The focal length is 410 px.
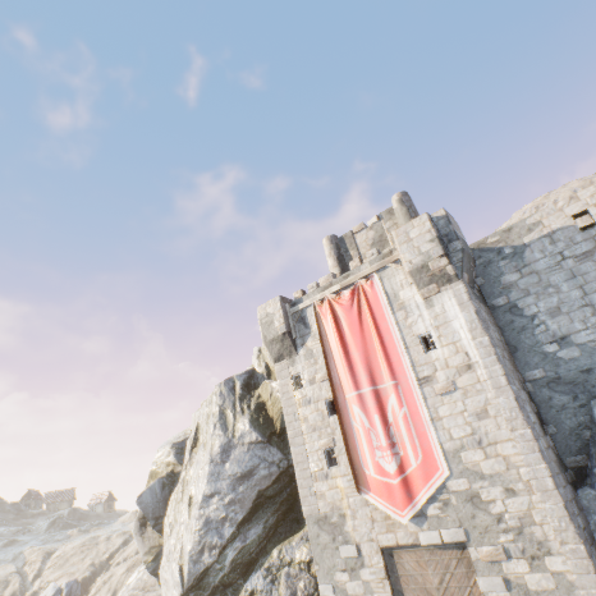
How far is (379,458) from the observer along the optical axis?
602 inches

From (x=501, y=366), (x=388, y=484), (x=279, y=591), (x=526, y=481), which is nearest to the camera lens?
(x=526, y=481)

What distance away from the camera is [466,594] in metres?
13.2

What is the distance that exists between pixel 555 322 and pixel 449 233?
4986 mm

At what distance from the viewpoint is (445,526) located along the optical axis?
1379 cm

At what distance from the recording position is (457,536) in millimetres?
13446

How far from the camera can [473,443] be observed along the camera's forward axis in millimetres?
13873

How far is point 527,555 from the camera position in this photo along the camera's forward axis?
12420 mm

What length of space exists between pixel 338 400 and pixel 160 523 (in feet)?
57.9

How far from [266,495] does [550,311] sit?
14.4 meters

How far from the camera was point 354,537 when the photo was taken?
1540 centimetres

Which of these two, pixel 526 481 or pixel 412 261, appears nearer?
pixel 526 481

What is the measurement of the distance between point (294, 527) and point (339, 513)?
13.9ft

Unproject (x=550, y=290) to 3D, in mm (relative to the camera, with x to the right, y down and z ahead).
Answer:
(9302, -243, 16331)

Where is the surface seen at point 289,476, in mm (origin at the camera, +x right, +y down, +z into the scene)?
(-490, 8517, 19591)

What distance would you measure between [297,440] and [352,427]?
2.80 m

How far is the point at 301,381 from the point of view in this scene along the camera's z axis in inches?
729

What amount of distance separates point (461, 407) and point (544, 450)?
2460 millimetres

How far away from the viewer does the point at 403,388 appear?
15528mm

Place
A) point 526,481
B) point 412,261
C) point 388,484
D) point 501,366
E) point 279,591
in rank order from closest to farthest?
point 526,481 → point 501,366 → point 388,484 → point 412,261 → point 279,591

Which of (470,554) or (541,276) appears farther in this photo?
(541,276)

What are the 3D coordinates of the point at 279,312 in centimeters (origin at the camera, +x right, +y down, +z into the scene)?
(-97, 73, 1943)

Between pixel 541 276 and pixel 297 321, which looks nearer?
pixel 541 276
